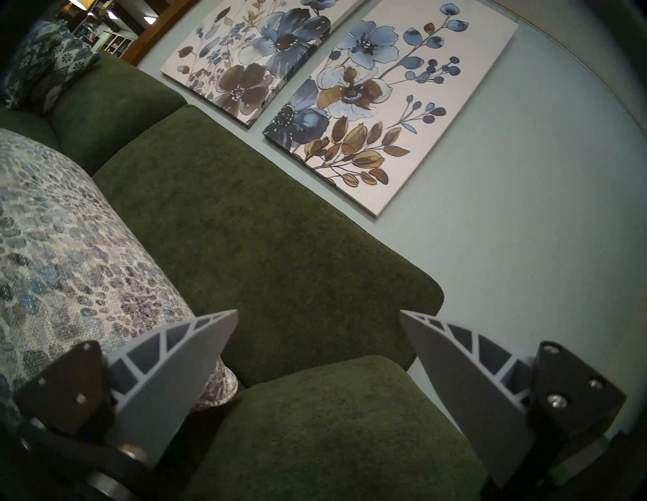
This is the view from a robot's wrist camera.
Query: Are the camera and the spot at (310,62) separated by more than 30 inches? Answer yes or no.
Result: yes
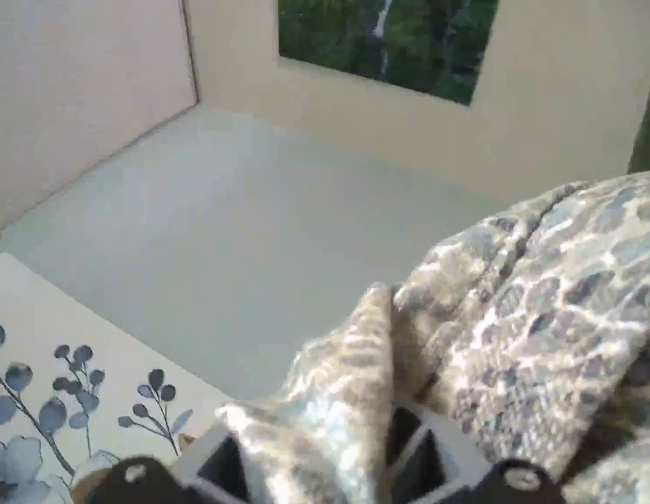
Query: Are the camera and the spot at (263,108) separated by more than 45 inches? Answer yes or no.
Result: yes
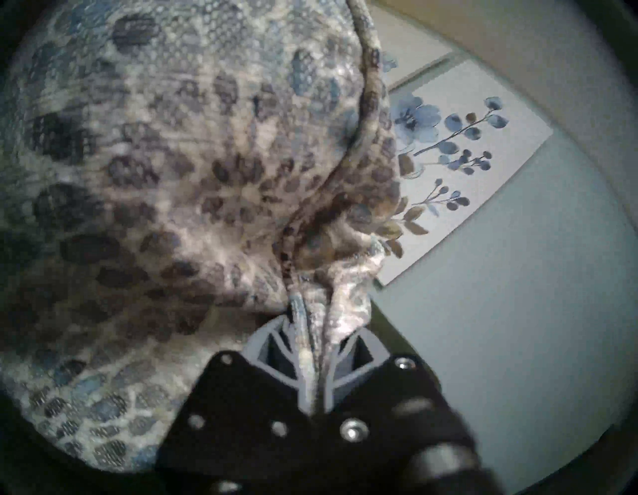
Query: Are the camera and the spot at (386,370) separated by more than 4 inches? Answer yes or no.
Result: no
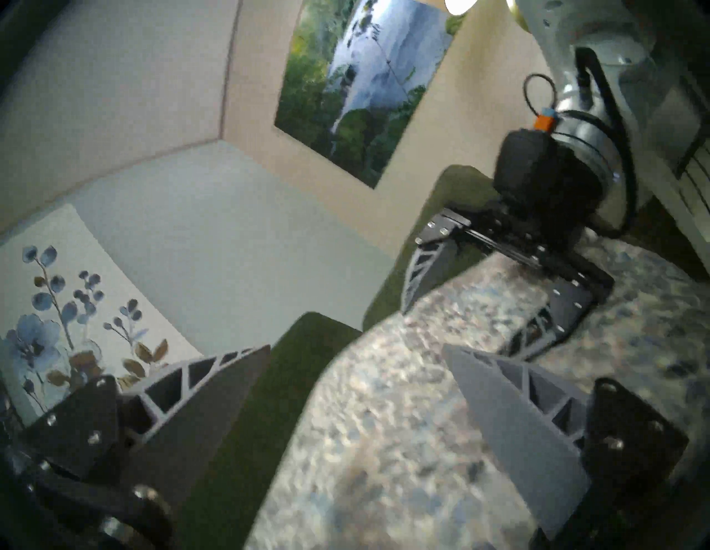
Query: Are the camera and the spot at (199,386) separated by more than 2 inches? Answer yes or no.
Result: yes
